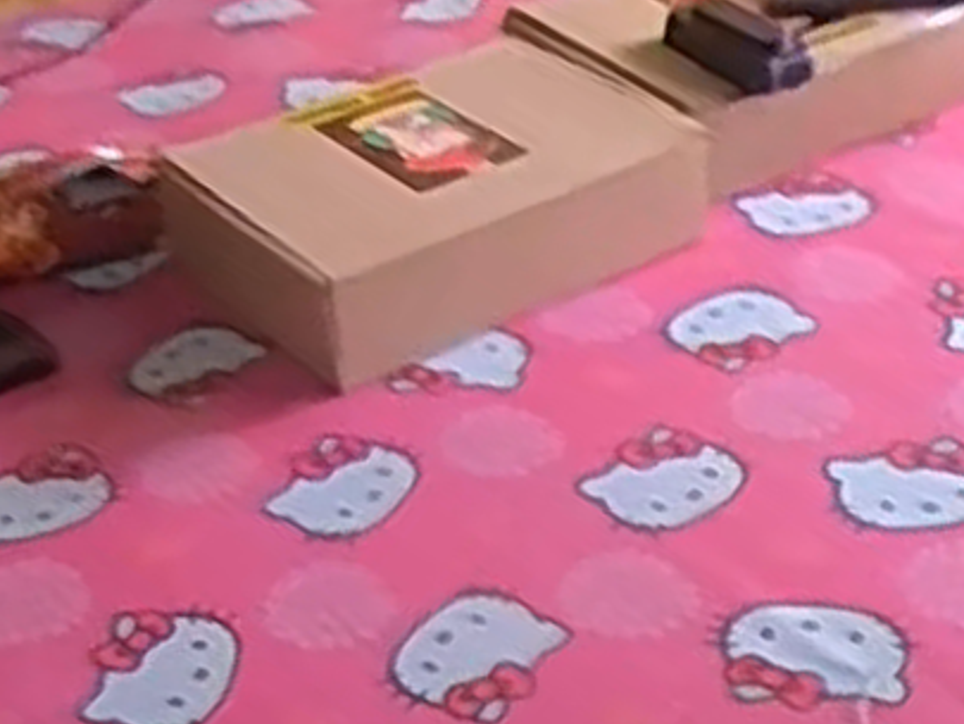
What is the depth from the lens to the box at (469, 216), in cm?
112.7
